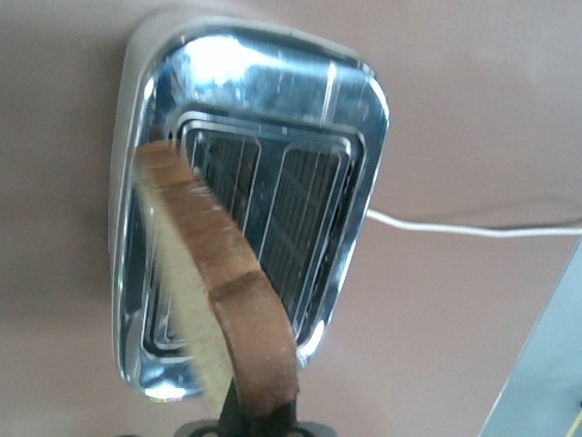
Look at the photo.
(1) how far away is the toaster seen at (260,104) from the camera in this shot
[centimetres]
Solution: 25.2 cm
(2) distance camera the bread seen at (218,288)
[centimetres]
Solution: 14.0 cm
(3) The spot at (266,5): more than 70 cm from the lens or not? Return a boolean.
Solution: false
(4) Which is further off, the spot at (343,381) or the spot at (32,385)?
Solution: the spot at (343,381)
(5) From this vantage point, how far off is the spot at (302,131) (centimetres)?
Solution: 26.7 cm
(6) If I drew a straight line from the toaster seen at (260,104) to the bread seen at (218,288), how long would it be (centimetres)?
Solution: 13.9 cm
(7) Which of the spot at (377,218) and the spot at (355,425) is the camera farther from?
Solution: the spot at (355,425)
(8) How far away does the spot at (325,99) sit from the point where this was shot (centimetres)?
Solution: 26.3 cm
